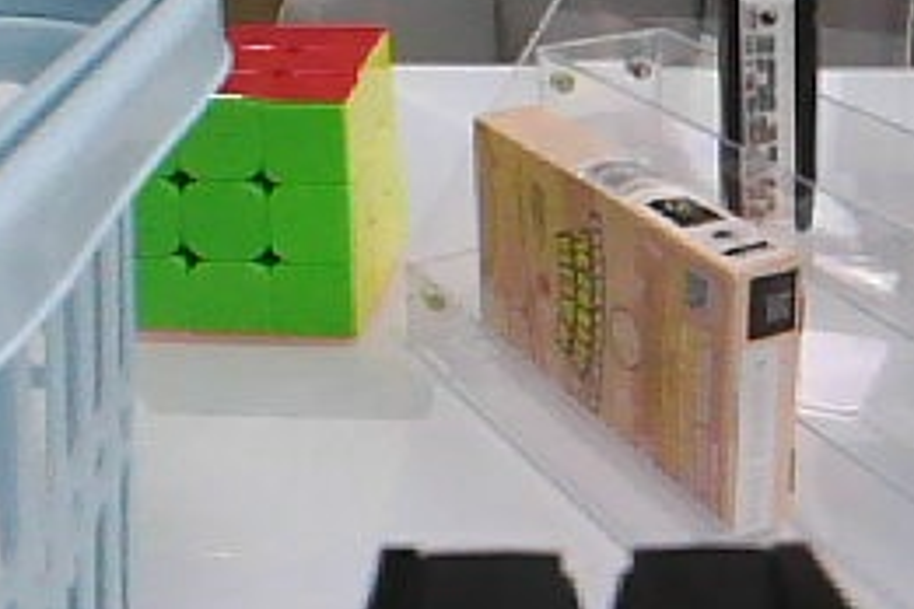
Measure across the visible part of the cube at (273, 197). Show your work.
Actual span ~ 11.8 cm
Edges: (273, 26), (273, 337)
Span in pixels = 337 - 26 = 311 px
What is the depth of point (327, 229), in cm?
59.7
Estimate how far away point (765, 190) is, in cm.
50.6
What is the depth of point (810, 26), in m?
0.492
